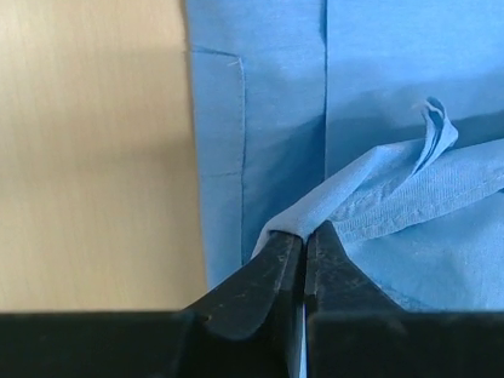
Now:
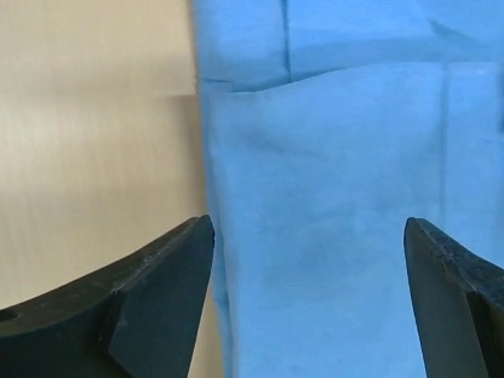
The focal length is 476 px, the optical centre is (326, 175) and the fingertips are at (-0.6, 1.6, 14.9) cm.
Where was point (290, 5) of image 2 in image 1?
out of view
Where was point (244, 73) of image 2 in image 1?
[263, 46]
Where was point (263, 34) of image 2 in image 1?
out of view
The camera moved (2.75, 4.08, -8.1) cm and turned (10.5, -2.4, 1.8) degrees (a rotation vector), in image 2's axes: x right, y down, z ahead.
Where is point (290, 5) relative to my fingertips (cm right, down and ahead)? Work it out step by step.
Same point in image 1: out of view, so can't triangulate
Estimated depth ≈ 26.5 cm
Right of the camera = (x - centre x) × depth / focal length = (290 - 326) × 26.5 / 476 = -2.0 cm
Down from the camera = (y - centre y) × depth / focal length = (5 - 175) × 26.5 / 476 = -9.5 cm
From the fingertips = (right, down, depth) - fingertips = (-2.0, -9.5, 26.5) - (-0.6, 1.6, 14.9) = (-1.4, -11.1, 11.6) cm
Between the fingers? no
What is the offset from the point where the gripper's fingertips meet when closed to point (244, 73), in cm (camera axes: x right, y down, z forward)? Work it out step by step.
Same point in image 1: (263, 46)
Lens distortion: small
Without the rotation = (263, 46) rotated by (-10.5, 2.4, -1.8) degrees = (282, 138)
Parallax in y = 138 - 73 = 65 px
Pixels from centre = 138 - 175 = -37 px
Depth = (focal length × move down - pixels from centre × move ahead) / parallax = (476 × 4.08 - (-37) × (-8.1)) / 65 = (1942.08 - 299.7) / 65 = 1642.38 / 65 = 25.3 cm
Right of the camera = (x - centre x) × depth / focal length = (244 - 326) × 25.3 / 476 = -4.4 cm
Down from the camera = (y - centre y) × depth / focal length = (73 - 175) × 25.3 / 476 = -5.4 cm
From the fingertips = (right, down, depth) - fingertips = (-4.4, -5.4, 25.3) - (-0.6, 1.6, 14.9) = (-3.8, -7.0, 10.4) cm
Between the fingers? no
